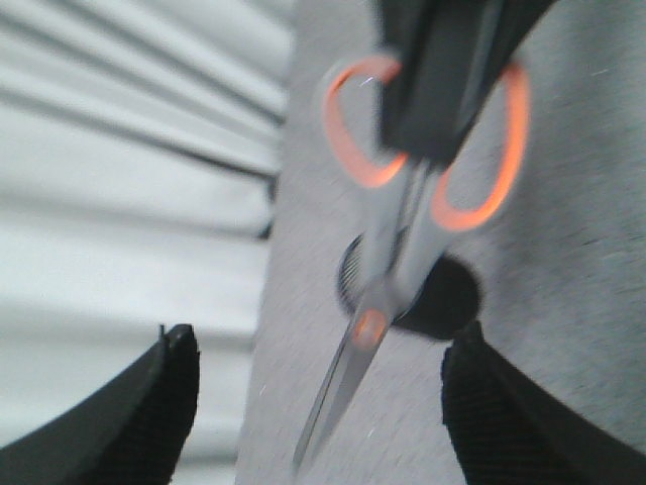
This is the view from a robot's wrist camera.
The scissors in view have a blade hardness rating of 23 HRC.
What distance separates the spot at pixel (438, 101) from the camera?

roughly 17.2cm

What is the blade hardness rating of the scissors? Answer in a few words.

23 HRC

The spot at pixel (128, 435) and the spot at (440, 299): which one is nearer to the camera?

the spot at pixel (128, 435)

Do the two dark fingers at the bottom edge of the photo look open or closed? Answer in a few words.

Open, with a wide gap

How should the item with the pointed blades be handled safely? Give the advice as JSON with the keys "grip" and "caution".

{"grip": "hold it firmly by the handle end with the blades kept together", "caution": "keep the sharp tip pointed away from people and avoid knocking it against anything"}

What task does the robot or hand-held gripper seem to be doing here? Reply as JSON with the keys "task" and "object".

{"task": "holding or moving an item above a grey surface", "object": "scissors"}

